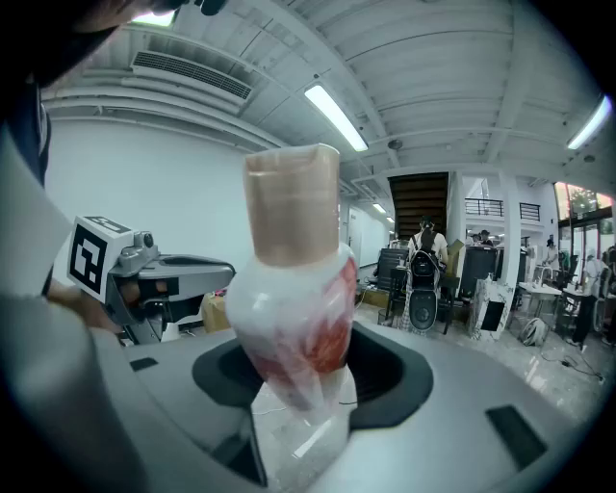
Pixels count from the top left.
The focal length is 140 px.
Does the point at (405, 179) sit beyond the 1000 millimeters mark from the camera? Yes.
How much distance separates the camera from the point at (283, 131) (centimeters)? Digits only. 191.3
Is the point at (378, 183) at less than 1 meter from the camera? No.
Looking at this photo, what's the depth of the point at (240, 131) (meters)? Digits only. 1.530
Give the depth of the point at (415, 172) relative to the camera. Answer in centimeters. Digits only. 221.4
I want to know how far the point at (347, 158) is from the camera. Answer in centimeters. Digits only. 257.4
